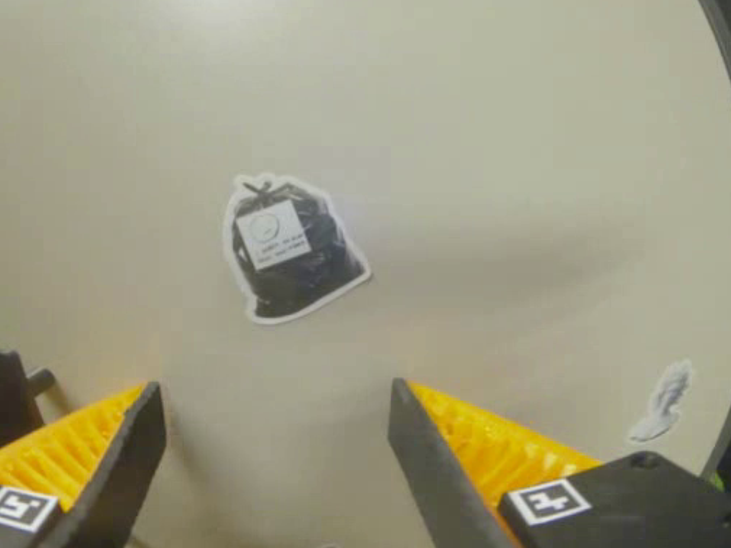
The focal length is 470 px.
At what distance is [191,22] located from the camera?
135mm

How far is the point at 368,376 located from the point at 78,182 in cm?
12.4

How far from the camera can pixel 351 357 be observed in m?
0.150

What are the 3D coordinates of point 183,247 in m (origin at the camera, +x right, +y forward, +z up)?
(-0.058, 0.144, 0.009)

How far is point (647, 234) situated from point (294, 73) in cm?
13.8

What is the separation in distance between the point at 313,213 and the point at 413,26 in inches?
3.12

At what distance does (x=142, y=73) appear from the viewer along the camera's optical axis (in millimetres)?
136

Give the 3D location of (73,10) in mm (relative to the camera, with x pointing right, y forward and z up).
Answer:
(-113, 132, 116)

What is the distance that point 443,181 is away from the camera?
0.470 feet

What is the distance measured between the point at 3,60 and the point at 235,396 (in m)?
0.180

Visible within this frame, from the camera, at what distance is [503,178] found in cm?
14.4

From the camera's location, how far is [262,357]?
5.87 inches

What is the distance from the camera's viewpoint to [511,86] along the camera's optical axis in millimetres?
140

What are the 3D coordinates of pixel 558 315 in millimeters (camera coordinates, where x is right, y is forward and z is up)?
(64, 149, -18)

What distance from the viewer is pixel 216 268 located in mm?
145

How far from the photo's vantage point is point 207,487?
0.155m

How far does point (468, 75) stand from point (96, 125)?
13.0cm

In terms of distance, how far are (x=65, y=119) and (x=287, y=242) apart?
0.098 meters
